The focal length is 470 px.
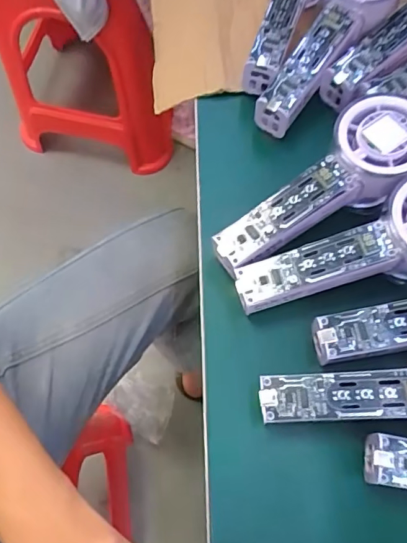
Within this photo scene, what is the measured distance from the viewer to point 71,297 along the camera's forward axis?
1.633ft

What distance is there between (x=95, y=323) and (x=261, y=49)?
30.0cm

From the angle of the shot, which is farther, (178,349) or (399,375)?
(178,349)

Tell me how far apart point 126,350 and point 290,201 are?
0.974 feet

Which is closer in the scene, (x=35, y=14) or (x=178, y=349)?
(x=178, y=349)

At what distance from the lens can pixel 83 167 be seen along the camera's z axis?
1310mm

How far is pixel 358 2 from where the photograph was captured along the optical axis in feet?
1.128

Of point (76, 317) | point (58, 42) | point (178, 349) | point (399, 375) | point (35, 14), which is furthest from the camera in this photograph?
point (58, 42)

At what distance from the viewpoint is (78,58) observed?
4.437 ft

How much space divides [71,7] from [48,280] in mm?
594

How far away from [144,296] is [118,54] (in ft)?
2.218

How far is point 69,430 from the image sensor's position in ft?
1.569

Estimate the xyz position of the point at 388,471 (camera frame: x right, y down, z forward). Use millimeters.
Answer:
(94, 103, 250)

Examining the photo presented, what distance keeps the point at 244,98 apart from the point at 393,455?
10.62 inches

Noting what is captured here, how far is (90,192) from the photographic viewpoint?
135.9 cm

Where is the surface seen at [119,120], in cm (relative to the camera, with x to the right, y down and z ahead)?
(-19.8, -35.2, 110.0)

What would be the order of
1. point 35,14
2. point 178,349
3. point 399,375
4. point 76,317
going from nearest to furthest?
point 399,375 → point 76,317 → point 178,349 → point 35,14

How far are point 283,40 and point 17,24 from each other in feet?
2.686

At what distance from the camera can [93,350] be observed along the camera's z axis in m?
0.488

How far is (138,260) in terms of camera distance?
21.26 inches

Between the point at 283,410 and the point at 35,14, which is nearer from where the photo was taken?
the point at 283,410

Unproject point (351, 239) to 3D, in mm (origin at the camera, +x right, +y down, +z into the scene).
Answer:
(86, -19, 285)

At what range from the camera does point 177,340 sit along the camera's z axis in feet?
2.304
